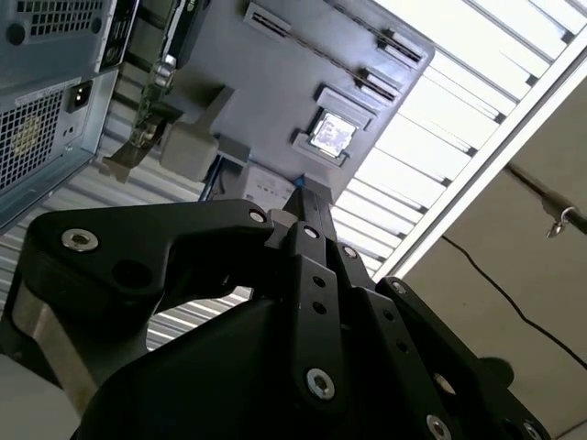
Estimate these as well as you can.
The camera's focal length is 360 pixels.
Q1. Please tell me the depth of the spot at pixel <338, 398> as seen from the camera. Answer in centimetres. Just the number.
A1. 6.1

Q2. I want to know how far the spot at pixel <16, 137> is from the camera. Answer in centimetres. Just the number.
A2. 24.2

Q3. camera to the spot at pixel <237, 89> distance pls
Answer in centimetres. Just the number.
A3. 33.0

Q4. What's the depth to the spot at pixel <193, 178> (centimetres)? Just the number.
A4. 22.8

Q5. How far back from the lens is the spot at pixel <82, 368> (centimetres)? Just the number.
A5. 6.0

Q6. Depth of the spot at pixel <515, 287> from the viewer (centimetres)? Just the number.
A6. 153.3

